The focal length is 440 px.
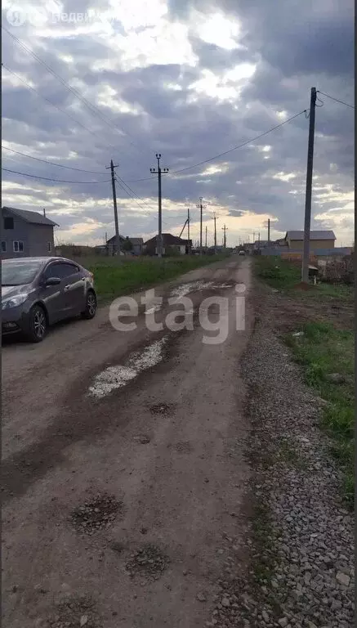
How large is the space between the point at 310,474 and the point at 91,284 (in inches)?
312

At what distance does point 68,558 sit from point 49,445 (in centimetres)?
153

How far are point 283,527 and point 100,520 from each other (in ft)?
3.99

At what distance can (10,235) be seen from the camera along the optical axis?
167 ft

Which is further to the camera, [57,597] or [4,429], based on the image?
[4,429]

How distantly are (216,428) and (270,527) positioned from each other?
5.05 ft

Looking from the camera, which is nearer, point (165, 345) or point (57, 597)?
point (57, 597)

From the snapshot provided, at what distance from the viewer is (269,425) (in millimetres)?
4527

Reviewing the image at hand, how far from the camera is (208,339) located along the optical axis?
8.26 meters

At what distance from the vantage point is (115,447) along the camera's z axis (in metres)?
3.95

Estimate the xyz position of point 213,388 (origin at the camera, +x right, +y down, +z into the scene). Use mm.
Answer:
(448, 944, 5582)

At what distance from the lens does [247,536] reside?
280cm

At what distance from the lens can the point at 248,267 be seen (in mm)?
35875

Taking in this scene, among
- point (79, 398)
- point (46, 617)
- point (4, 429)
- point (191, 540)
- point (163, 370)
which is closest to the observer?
point (46, 617)

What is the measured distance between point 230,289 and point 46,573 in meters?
15.8

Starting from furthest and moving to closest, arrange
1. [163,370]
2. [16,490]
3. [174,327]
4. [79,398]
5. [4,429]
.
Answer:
[174,327] → [163,370] → [79,398] → [4,429] → [16,490]

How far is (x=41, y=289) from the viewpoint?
812 cm

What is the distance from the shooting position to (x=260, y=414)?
4.80 metres

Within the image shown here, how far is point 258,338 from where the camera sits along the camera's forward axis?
28.2ft

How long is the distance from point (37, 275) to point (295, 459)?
20.1ft

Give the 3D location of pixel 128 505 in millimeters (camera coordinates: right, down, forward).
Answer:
(-352, 1354, 3092)

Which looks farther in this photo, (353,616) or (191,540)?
(191,540)

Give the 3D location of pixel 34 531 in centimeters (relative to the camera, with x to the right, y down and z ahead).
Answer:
(-92, 138, 279)
